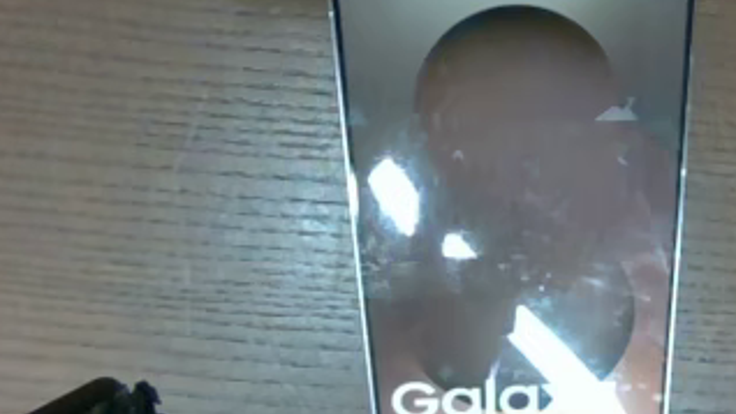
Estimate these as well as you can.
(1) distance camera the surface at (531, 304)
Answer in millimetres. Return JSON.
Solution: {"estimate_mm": 180}
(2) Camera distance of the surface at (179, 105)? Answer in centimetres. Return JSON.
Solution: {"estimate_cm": 17.9}
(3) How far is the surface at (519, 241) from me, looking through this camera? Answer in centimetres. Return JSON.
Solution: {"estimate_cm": 17.3}
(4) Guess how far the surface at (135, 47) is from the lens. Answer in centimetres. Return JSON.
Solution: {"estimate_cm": 17.4}
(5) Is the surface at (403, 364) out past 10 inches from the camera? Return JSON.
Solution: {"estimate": false}
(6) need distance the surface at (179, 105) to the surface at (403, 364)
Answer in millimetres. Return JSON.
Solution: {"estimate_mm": 81}
